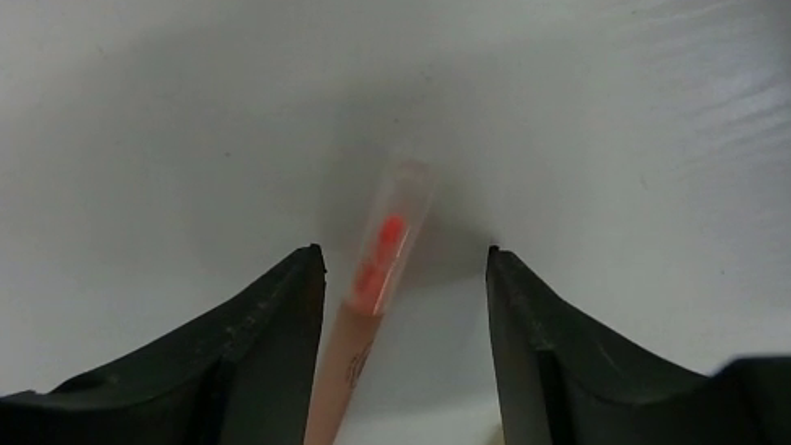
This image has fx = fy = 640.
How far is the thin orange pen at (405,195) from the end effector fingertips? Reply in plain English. The distance separating the thin orange pen at (405,195) from the fingertips is 0.016 metres.
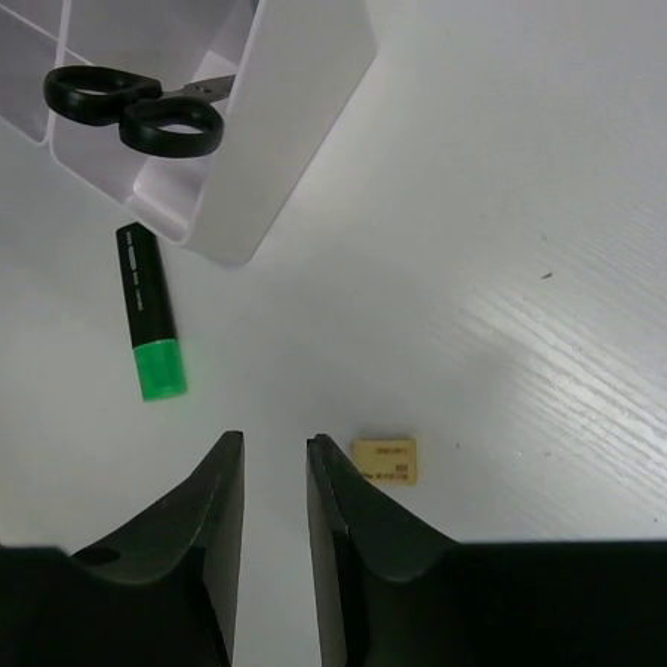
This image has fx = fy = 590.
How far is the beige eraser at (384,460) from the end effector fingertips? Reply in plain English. The distance separating the beige eraser at (384,460) from the fingertips is 0.152 metres.
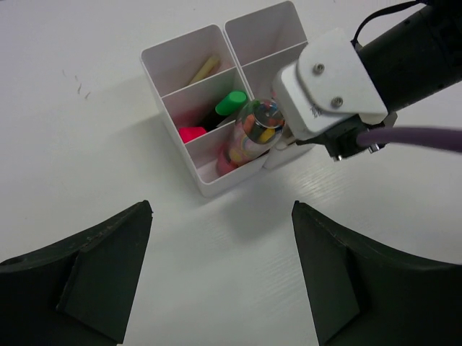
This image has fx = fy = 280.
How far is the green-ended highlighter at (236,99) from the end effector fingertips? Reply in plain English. The distance separating the green-ended highlighter at (236,99) from the fingertips is 0.195 metres.
